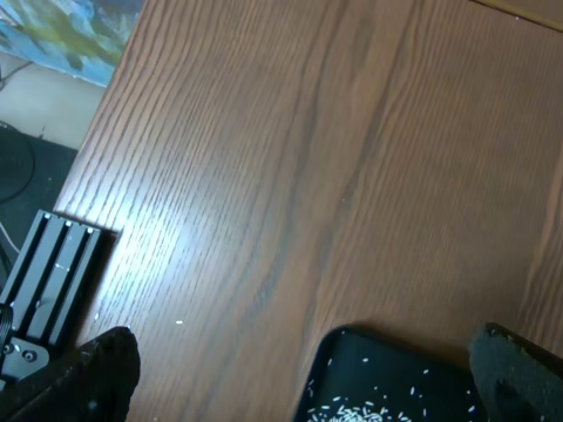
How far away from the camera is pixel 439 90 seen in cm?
37.9

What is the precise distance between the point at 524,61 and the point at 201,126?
340 mm

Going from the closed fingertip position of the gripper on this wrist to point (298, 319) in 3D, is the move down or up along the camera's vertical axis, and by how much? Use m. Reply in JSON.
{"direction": "down", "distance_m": 0.067}

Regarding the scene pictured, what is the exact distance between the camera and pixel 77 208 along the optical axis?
369 millimetres

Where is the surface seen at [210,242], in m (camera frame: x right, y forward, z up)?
(-0.066, 0.363, -0.029)

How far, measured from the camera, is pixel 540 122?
0.373 m

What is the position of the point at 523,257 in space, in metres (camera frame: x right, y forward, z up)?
(0.235, 0.355, -0.045)

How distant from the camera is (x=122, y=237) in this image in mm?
366

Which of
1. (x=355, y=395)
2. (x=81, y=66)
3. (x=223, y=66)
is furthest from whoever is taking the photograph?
(x=81, y=66)

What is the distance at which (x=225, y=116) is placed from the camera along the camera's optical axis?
0.380 m

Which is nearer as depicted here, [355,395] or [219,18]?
[355,395]

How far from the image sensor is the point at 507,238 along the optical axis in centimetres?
35.8

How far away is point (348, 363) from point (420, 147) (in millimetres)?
219

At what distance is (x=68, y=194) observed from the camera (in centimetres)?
37.1

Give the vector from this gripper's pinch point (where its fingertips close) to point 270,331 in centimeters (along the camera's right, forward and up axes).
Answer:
(-1.4, 25.7, -7.7)

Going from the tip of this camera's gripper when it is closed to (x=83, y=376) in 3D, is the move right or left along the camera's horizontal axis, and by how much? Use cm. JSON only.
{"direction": "left", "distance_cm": 4.4}

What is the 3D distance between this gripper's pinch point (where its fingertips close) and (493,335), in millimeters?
45

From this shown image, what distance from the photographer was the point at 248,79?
0.384 meters

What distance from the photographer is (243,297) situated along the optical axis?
0.356 metres

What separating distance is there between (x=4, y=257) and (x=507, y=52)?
4.236 feet

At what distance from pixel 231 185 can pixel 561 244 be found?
32.7 cm

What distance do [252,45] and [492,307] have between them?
35.0cm

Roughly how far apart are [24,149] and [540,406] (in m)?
1.374

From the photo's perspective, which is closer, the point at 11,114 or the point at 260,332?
the point at 260,332

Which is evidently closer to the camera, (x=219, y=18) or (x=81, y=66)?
(x=219, y=18)

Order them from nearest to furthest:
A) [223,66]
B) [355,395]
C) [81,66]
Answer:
[355,395], [223,66], [81,66]

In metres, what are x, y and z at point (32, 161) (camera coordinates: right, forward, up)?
(-0.731, 1.151, 0.146)
